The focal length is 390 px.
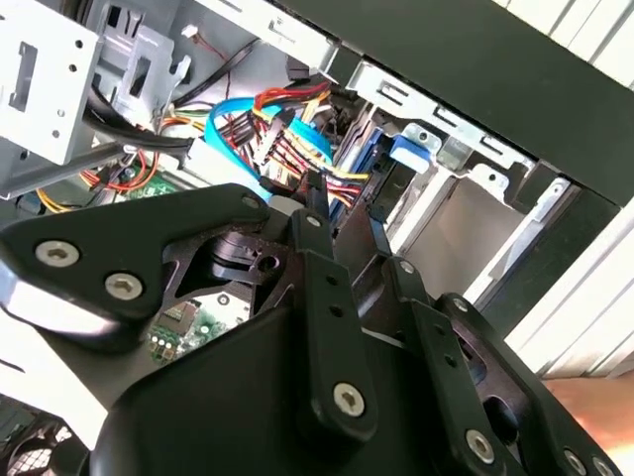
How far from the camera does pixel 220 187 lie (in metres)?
0.111

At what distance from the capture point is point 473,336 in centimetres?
11.1

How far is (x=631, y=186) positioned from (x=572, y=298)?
0.267 meters

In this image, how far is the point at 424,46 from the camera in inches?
5.65

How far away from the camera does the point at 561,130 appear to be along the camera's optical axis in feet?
0.495

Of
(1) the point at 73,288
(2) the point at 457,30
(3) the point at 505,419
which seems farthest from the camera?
(2) the point at 457,30

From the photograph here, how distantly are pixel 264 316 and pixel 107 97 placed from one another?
31.6 centimetres

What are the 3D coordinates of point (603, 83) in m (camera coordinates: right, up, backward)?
(0.107, 0.056, -0.144)

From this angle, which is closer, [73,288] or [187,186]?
[73,288]

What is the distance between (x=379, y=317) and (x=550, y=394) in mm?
46

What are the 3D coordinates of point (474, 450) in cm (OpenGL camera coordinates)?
(2.7, -3.6, -6.6)

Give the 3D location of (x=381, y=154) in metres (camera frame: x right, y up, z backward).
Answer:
(0.031, 0.038, -0.182)

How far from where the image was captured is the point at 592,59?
0.984 ft

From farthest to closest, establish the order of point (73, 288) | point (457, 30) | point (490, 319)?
1. point (490, 319)
2. point (457, 30)
3. point (73, 288)

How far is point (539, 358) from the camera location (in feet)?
1.328

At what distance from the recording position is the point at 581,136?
0.151 metres

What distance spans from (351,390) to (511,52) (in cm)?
13.7

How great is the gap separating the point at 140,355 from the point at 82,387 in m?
0.010

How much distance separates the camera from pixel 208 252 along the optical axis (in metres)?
0.107

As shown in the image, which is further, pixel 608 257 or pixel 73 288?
pixel 608 257

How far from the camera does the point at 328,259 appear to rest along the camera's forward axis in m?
0.100

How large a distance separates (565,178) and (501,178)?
0.024 metres

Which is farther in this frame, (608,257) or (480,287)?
(608,257)
